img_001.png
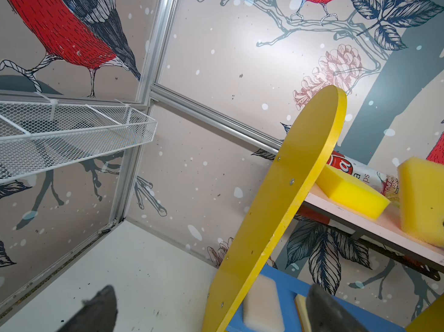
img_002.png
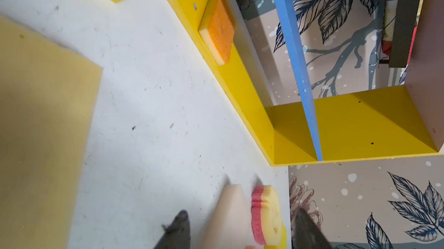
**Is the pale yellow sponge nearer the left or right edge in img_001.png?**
Right

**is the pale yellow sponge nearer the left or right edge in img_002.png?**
Left

